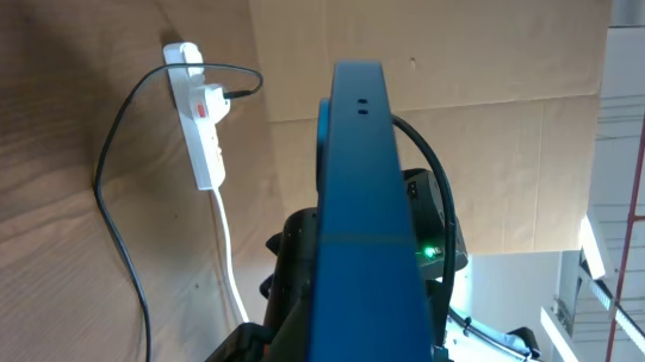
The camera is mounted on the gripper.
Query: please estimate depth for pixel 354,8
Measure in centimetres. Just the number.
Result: 85.8
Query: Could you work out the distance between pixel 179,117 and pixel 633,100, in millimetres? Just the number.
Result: 3371
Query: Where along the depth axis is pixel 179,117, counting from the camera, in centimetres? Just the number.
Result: 54.4
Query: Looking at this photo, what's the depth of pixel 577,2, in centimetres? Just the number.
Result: 77.5
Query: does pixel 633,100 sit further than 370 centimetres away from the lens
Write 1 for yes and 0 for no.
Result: 0
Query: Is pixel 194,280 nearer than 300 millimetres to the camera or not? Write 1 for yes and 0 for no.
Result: 0
